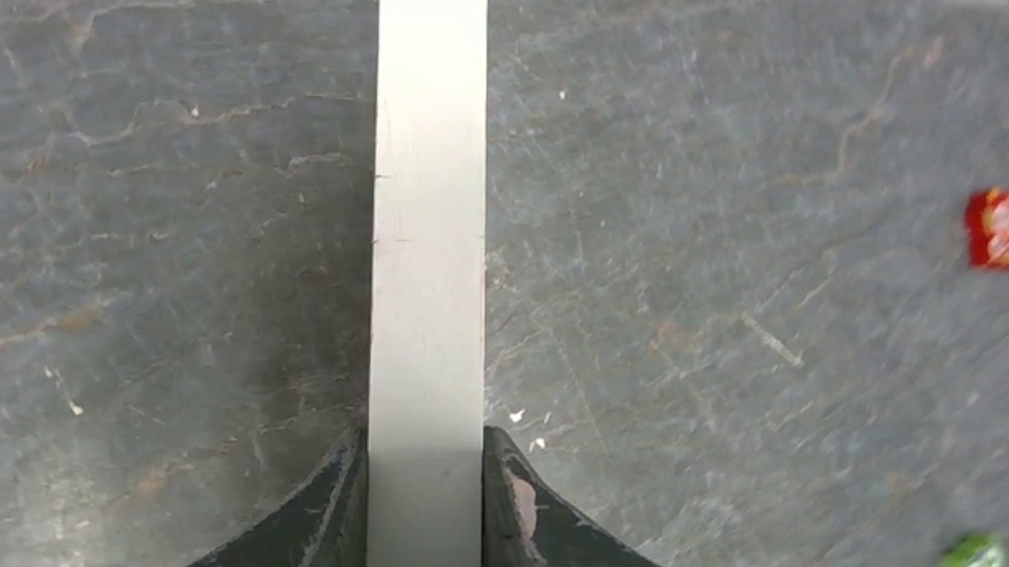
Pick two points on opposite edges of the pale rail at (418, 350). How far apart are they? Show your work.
Actual span ≈ 2.1 cm
Edges: (371, 350), (483, 350)
Apparent span = 483 - 371 = 112 px
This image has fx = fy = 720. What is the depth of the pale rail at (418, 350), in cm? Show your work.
Distance = focal length · actual span / apparent span = 720 · 2.1 / 112 = 13.5 cm
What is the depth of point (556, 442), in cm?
48.7
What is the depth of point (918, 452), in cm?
60.4
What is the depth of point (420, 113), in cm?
13.6
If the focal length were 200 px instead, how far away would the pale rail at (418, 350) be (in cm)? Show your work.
Distance = focal length · actual span / apparent span = 200 · 2.1 / 112 = 3.8 cm
